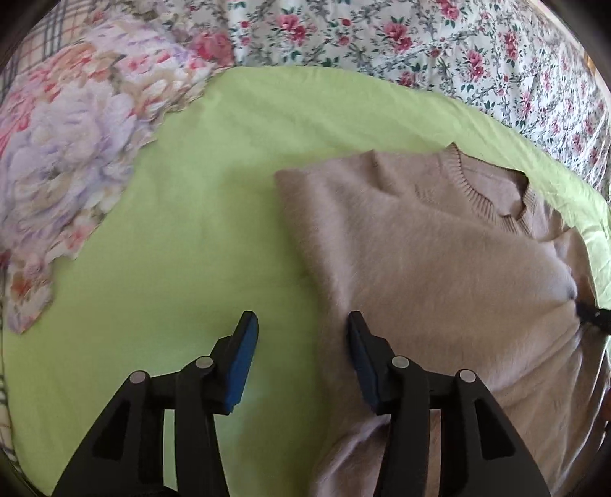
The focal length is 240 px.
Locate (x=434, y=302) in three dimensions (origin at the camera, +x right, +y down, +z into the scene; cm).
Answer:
(8.2, 2.9, 12.6)

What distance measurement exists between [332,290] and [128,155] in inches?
10.12

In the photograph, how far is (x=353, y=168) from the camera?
17.3cm

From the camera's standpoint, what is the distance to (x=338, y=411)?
94mm

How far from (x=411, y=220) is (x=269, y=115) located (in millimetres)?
178

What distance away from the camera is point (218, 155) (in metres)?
0.192

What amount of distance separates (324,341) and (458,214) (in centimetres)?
15.9

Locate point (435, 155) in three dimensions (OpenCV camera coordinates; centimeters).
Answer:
(13.7, -10.3, 19.7)

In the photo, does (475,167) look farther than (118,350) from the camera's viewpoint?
Yes

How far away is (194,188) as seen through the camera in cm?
17.5

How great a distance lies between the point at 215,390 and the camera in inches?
2.55

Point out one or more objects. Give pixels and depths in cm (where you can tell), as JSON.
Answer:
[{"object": "large floral pillow", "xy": [57, 153]}, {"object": "green sheet", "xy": [191, 229], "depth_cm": 15.5}, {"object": "beige knitted sweater", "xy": [420, 268], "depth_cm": 13.7}]

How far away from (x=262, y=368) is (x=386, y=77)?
391 mm

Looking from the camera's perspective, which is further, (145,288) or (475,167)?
(475,167)

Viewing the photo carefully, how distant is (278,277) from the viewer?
14.0cm

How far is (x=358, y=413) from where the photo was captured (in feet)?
0.294

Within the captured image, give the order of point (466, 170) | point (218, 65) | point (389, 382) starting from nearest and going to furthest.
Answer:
1. point (389, 382)
2. point (466, 170)
3. point (218, 65)

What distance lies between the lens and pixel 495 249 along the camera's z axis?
14.1 centimetres
